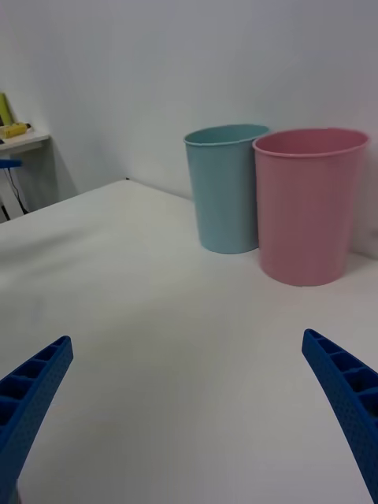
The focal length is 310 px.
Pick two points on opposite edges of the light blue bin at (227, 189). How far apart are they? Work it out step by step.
Real size ≈ 26.7 cm
Edges: (225, 125), (242, 252)
Apparent size = √((242 - 225)² + (252 - 125)²) = 128 px
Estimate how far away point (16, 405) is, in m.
0.10
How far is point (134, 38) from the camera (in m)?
0.80
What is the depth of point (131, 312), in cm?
52.1
